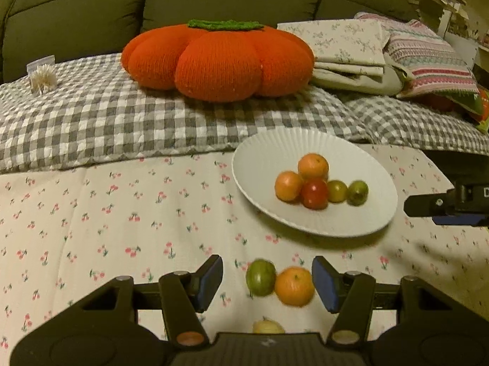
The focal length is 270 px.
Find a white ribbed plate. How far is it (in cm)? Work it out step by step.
Location: (257, 160)
Endpoints: (233, 156), (396, 208)
Size in the image = √((396 - 233)² + (208 - 156)²) = 171 px
Actual size ≈ 20.8 cm
Distance from the camera = focal length · actual size / size in the image = 270 · 20.8 / 171 = 32.8 cm
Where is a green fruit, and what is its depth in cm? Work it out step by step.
Location: (260, 277)
Endpoints: (259, 296), (262, 258)
Size in the image = √((262 - 259)² + (296 - 258)²) = 38 px
Actual size ≈ 3.4 cm
Distance from the camera = focal length · actual size / size in the image = 270 · 3.4 / 38 = 24.2 cm
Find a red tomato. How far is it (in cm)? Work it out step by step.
Location: (314, 193)
Endpoints: (314, 179), (314, 209)
Size in the image = 209 - 179 = 30 px
Actual size ≈ 3.6 cm
Distance from the camera = focal length · actual size / size in the image = 270 · 3.6 / 30 = 32.4 cm
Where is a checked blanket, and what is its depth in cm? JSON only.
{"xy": [94, 121], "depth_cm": 31.8}
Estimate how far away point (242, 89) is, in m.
0.360
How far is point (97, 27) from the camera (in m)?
0.563
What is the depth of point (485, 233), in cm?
32.7
